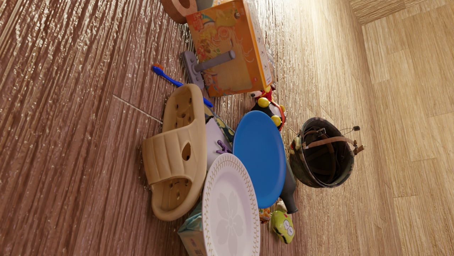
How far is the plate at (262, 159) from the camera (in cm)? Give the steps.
Edges: (242, 116), (279, 196)
True span ≈ 20.3 cm
Span in pixels = √((279 - 242)² + (196 - 116)²) = 88 px
Focal length ≈ 330 px
Distance from the camera = focal length · true span / span in pixels = 330 · 20.3 / 88 = 76.1 cm
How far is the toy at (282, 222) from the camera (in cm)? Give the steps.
Edges: (276, 204), (293, 237)
True span ≈ 10.1 cm
Span in pixels = √((293 - 276)² + (237 - 204)²) = 37 px
Distance from the camera = focal length · true span / span in pixels = 330 · 10.1 / 37 = 90.1 cm
